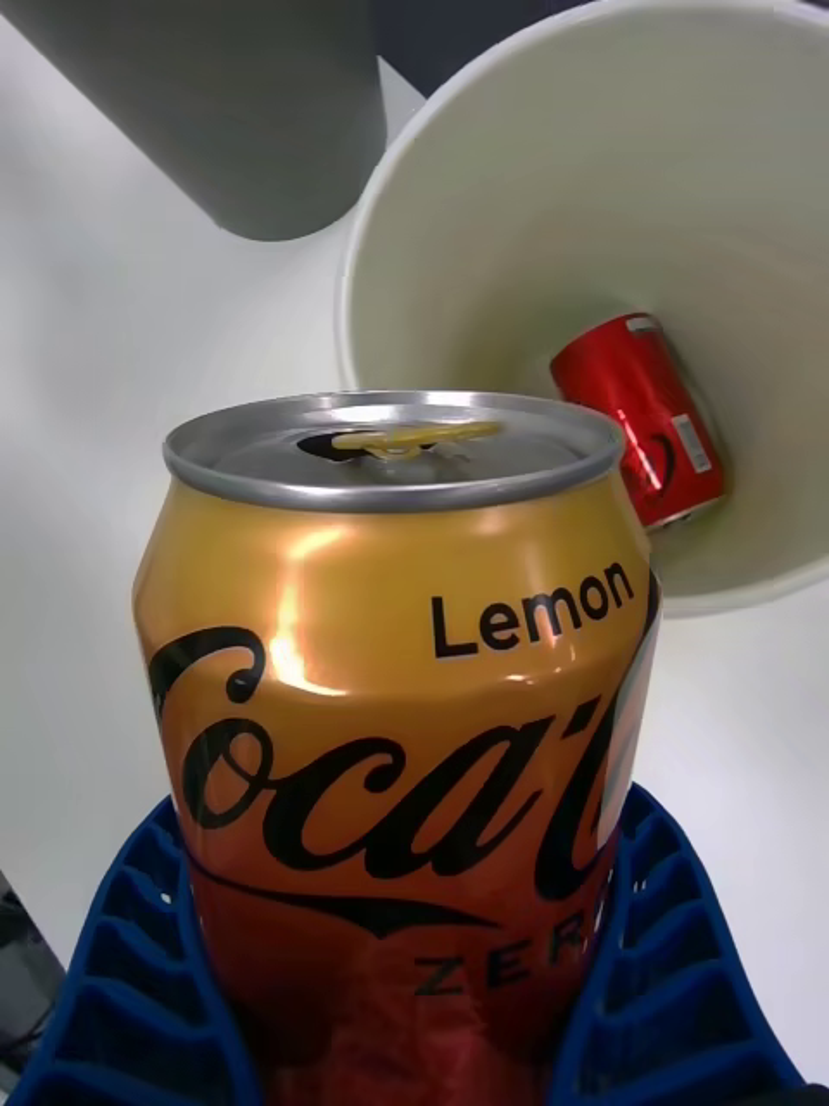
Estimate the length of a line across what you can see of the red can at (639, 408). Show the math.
Actual size ≈ 11.7 cm
Endpoints: (591, 330), (703, 509)
Size in pixels = √((703 − 591)² + (509 − 330)²) = 211 px
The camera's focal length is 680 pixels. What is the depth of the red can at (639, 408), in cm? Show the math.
Distance from the camera = focal length × actual size / size in pixels = 680 × 11.7 / 211 = 37.7 cm
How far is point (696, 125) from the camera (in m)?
0.265
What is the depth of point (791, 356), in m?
0.317
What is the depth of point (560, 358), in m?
0.402
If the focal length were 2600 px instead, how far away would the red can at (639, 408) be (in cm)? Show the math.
Distance from the camera = focal length × actual size / size in pixels = 2600 × 11.7 / 211 = 144.2 cm
